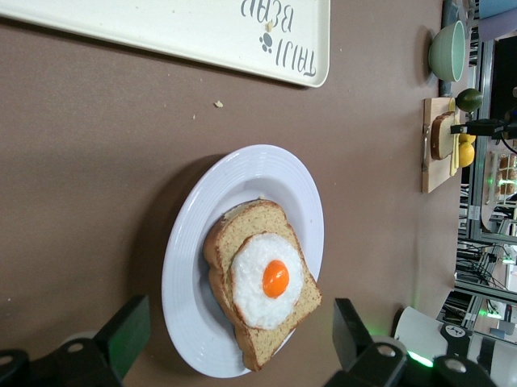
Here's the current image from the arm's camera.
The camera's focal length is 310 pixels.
- The plate near <264, 171> within 70 mm of the fingers' ends?
[A] Yes
[B] No
- [B] No
- To center the tray near <277, 39> on the gripper's axis, what sideways and vertical motion is required?
[A] left: 28 mm, then down: 216 mm
[B] left: 28 mm, then up: 216 mm
[C] right: 28 mm, then down: 216 mm
[D] right: 28 mm, then up: 216 mm
- [D] right: 28 mm, then up: 216 mm
- State the distance between the gripper fingertips and the egg slice near <266, 265>.
[A] 129 mm
[B] 90 mm
- [A] 129 mm
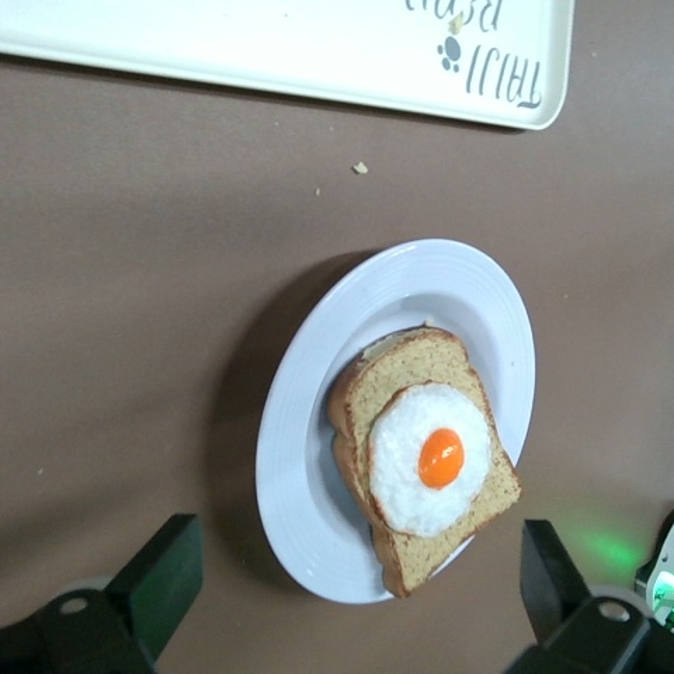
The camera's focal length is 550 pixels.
- The tray near <486, 62> within 140 mm of the fingers' ends?
[A] Yes
[B] No
- [B] No
- To center the plate near <437, 281> on the gripper's axis, what sideways and vertical motion is required?
[A] left: 34 mm, then up: 84 mm
[B] right: 34 mm, then up: 84 mm
[C] right: 34 mm, then down: 84 mm
[D] left: 34 mm, then down: 84 mm
- [B] right: 34 mm, then up: 84 mm
- State the distance between the gripper fingertips and the egg slice near <430, 435>.
[A] 64 mm
[B] 41 mm
[C] 99 mm
[D] 154 mm
- [D] 154 mm
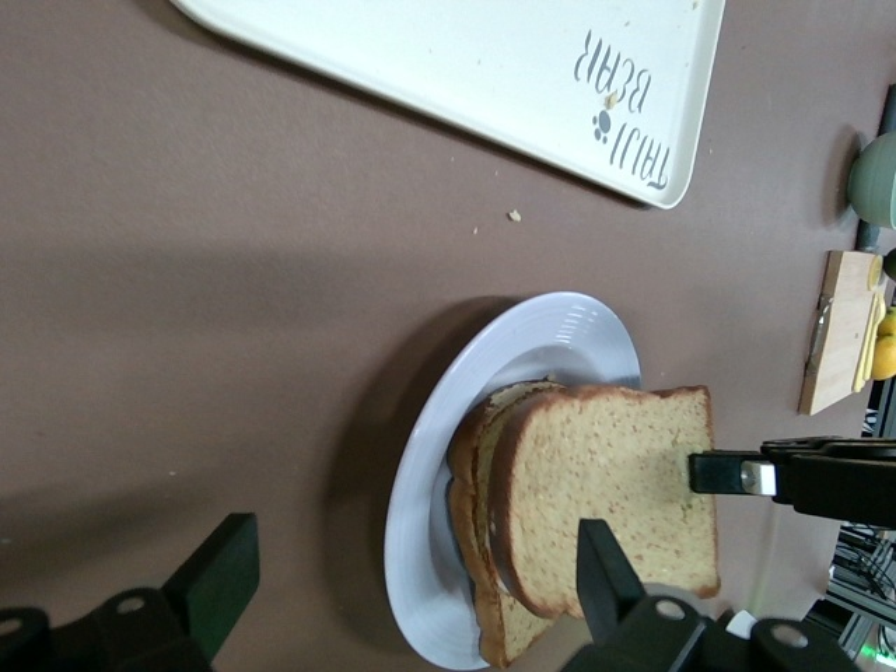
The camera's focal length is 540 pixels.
- The tray near <592, 87> within 120 mm of the fingers' ends?
[A] Yes
[B] No
- [B] No
- To center the plate near <564, 336> on the gripper's axis, what sideways and vertical motion is required?
[A] right: 73 mm, then down: 53 mm
[B] right: 73 mm, then up: 53 mm
[C] left: 73 mm, then up: 53 mm
[D] left: 73 mm, then down: 53 mm
- [B] right: 73 mm, then up: 53 mm
- State the distance between the gripper fingertips and the slice near <590, 451>.
[A] 44 mm
[B] 294 mm
[C] 157 mm
[D] 83 mm
- [C] 157 mm
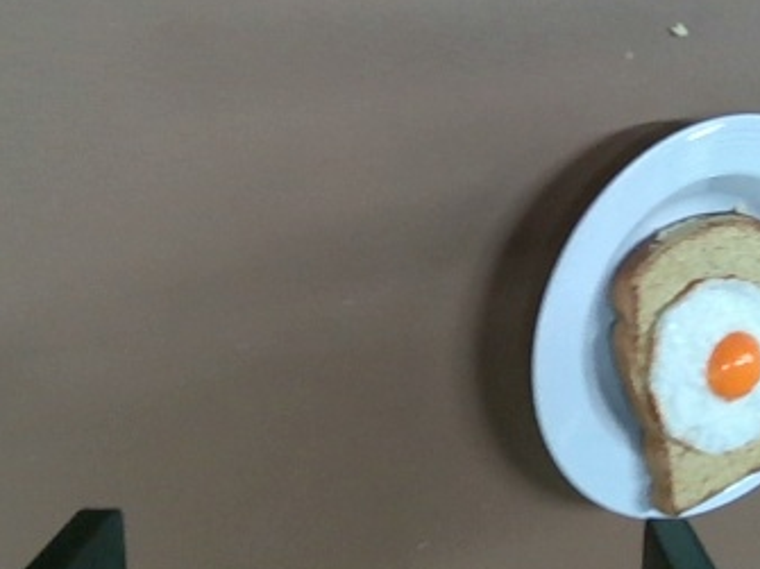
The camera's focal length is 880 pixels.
- The egg slice near <729, 345> within 500 mm of the fingers' ends?
[A] Yes
[B] No
- [A] Yes
